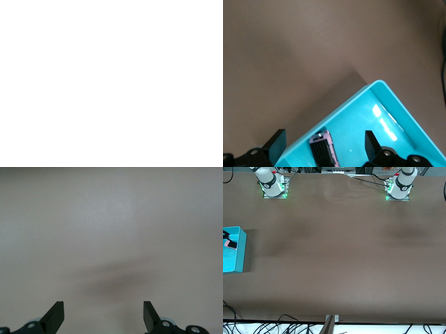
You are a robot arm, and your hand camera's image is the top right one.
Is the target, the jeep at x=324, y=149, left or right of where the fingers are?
Left, judging by the image.
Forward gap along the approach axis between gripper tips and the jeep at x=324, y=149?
I'd say 5.4 inches.
